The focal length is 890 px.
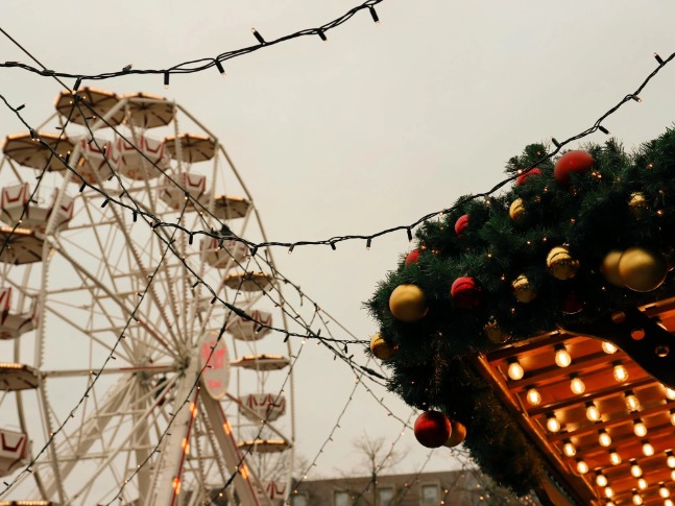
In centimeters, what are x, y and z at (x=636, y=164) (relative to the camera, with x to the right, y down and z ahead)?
(122, -36, 362)

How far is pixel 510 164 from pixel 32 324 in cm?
1403

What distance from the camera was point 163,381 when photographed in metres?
19.3

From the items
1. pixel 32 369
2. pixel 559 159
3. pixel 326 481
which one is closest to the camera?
pixel 559 159

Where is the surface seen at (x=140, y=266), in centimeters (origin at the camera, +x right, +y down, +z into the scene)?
(-405, 28, 1837)

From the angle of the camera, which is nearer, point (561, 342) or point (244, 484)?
point (561, 342)

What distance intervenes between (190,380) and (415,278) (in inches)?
558

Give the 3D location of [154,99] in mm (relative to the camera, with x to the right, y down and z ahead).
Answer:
(-4042, -3396, 19781)

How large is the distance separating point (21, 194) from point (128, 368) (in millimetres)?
4122

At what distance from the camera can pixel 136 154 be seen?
2036 centimetres

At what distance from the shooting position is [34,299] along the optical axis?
674 inches

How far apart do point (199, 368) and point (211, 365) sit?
483 millimetres

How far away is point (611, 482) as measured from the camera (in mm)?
6863

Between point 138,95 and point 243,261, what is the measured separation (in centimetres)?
619

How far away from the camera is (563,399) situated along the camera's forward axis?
5411mm

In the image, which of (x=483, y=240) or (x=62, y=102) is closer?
(x=483, y=240)

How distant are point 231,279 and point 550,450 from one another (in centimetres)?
1867

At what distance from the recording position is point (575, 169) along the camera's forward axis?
3831mm

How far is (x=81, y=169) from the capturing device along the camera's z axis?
19517 mm

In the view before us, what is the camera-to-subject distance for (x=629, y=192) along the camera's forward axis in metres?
3.60

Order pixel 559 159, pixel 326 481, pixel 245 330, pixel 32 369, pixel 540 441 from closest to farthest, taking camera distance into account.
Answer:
1. pixel 559 159
2. pixel 540 441
3. pixel 32 369
4. pixel 245 330
5. pixel 326 481

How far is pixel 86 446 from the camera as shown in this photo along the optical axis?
18089 millimetres
